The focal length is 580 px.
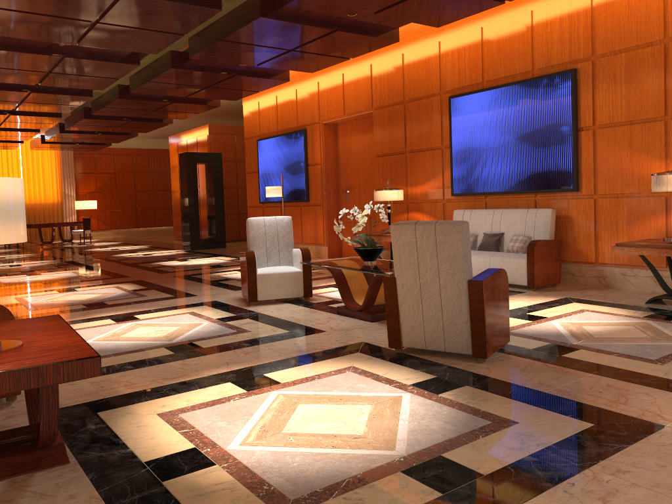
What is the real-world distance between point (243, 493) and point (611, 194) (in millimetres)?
5803

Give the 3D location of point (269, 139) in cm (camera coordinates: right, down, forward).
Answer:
(-146, -196, 1275)

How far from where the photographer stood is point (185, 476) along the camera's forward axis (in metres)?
2.42

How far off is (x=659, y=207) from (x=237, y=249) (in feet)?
33.8

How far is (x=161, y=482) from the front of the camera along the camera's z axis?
93.7 inches

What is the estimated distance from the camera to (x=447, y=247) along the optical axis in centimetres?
385

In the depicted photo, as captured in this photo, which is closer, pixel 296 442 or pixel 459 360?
pixel 296 442

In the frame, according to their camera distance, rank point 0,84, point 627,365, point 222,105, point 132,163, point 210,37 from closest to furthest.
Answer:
point 627,365 < point 210,37 < point 0,84 < point 222,105 < point 132,163

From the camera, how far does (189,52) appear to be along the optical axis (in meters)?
8.47

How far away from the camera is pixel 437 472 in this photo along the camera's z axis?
237cm

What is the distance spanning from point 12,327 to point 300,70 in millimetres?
7335

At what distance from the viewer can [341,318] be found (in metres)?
5.55

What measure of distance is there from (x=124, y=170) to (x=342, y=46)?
1927cm

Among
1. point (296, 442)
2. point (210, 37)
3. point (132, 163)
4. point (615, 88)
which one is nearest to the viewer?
point (296, 442)

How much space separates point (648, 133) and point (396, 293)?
3.92 meters

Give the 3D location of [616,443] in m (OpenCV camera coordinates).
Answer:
(1.24, 0.95, 2.58)

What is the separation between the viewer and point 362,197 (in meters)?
10.9

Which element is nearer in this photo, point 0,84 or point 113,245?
point 0,84

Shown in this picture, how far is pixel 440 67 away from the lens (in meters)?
8.67

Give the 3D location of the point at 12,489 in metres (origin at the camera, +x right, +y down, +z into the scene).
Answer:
(-1.31, 1.06, 2.36)

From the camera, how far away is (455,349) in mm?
3963

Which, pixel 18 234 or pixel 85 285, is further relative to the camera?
pixel 85 285

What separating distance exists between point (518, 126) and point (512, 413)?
528 cm
